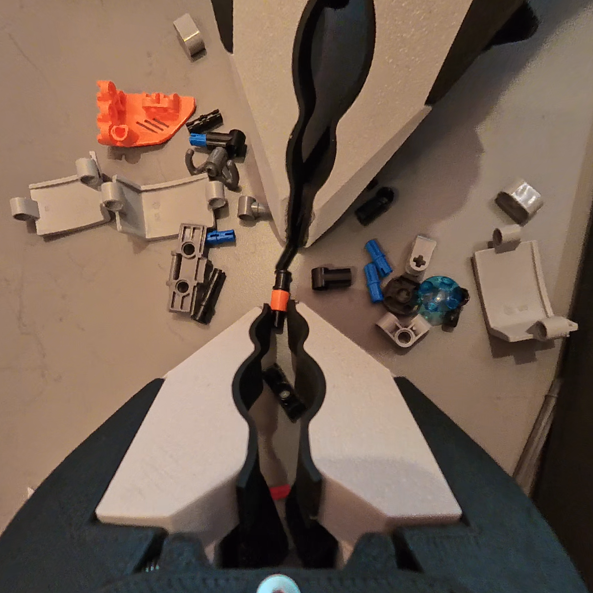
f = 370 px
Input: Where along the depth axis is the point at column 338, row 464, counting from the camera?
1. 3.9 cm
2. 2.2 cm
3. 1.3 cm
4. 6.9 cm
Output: 4
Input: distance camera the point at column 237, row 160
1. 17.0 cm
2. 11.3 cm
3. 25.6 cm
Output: 1
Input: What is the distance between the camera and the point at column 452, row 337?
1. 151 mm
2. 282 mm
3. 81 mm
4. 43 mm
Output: 1
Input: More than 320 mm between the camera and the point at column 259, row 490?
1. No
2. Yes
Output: 1
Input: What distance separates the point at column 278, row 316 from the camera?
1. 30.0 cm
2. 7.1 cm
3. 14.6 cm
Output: 3
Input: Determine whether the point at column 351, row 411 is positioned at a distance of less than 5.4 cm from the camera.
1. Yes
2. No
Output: 2
